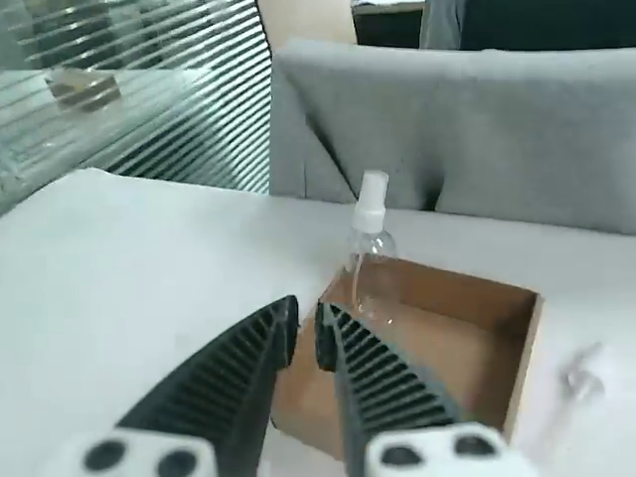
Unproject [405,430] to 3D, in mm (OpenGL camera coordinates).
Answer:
(14, -35, -81)

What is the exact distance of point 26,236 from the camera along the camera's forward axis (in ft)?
1.941

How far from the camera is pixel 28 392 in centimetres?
39.4

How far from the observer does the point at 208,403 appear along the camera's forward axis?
0.290 ft

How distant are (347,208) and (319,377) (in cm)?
23.6

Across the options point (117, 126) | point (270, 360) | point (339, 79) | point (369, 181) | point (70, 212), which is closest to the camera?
point (270, 360)

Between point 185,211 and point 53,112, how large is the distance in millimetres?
378

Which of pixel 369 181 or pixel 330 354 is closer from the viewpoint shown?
pixel 330 354

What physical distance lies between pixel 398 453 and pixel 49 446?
38.0cm

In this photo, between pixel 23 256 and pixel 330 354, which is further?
pixel 23 256

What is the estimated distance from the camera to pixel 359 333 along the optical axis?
0.373 feet

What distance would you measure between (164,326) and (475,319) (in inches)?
11.20

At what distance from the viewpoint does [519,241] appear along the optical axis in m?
0.451

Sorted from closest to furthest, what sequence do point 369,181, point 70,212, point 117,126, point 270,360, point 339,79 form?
point 270,360 → point 369,181 → point 339,79 → point 70,212 → point 117,126

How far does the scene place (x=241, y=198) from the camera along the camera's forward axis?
1.923 feet

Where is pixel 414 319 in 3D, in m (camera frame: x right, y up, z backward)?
(0.076, -0.070, -0.388)

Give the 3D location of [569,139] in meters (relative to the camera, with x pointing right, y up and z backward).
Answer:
(0.213, 0.087, -0.394)

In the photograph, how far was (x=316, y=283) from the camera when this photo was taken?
444 mm

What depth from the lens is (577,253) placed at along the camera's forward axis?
42.4cm

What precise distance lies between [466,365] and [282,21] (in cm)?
83.5

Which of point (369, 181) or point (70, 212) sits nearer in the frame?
point (369, 181)

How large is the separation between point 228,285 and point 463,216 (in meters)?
0.268

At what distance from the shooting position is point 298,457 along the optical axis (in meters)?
0.314
